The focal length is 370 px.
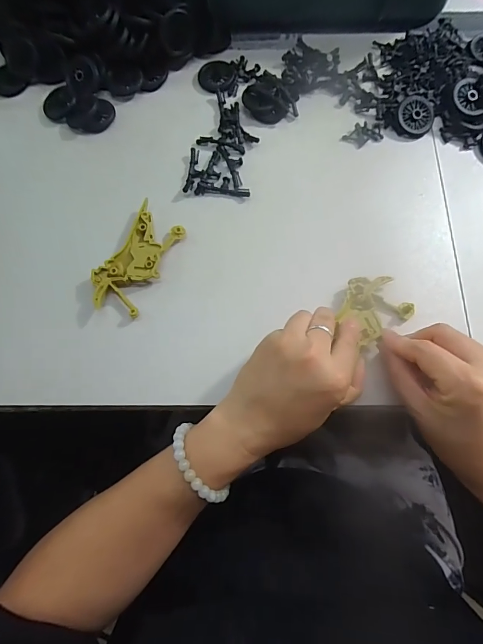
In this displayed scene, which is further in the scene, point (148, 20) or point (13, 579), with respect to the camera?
point (148, 20)

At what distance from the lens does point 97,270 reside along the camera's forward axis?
31.5cm

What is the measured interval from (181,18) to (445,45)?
10.82 inches

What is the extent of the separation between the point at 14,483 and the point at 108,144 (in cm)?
40.2

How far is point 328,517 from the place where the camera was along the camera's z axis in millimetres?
414

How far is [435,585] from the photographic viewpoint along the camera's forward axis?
36.0 centimetres

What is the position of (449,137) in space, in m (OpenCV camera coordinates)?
(0.203, -0.181, 0.362)

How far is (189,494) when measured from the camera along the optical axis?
24.3cm

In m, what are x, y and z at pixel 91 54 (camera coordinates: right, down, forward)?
(-0.150, -0.266, 0.369)

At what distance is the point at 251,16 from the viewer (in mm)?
411

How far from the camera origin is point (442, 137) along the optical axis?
36.3 centimetres

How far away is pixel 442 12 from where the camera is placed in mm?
412

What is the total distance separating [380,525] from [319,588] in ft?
0.296

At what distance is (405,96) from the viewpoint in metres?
0.368

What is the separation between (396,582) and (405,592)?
0.011 metres

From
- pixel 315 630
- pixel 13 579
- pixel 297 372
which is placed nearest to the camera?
pixel 297 372

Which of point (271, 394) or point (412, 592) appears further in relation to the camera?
point (412, 592)

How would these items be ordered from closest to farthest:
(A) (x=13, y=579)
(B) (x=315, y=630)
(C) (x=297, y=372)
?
(C) (x=297, y=372) < (A) (x=13, y=579) < (B) (x=315, y=630)

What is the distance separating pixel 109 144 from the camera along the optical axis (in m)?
0.372

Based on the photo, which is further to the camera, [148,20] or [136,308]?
[148,20]

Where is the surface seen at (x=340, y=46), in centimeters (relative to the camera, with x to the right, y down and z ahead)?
(10.5, -29.3, 39.3)

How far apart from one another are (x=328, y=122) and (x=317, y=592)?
0.474 metres

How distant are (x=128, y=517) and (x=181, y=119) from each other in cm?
36.4
